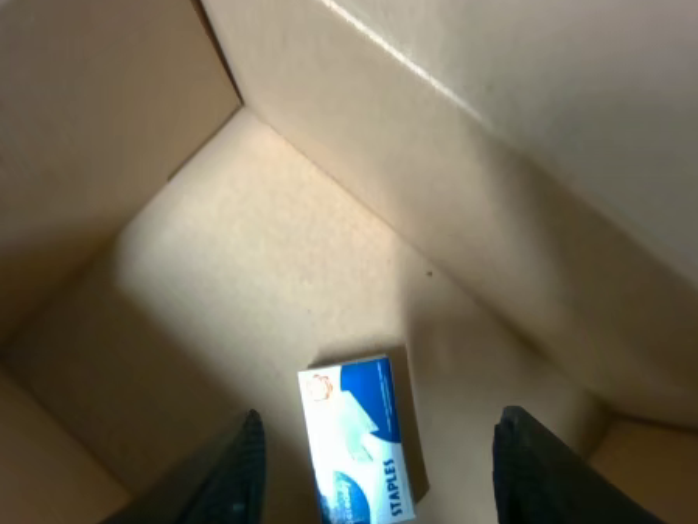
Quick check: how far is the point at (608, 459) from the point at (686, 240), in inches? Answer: 4.0 in
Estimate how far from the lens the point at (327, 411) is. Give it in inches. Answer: 6.3 in
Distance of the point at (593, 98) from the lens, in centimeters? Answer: 10.0 cm
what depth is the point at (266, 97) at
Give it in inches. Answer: 6.5 in
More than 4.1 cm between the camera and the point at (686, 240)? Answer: yep
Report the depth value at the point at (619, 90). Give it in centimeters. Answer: 10.1 cm
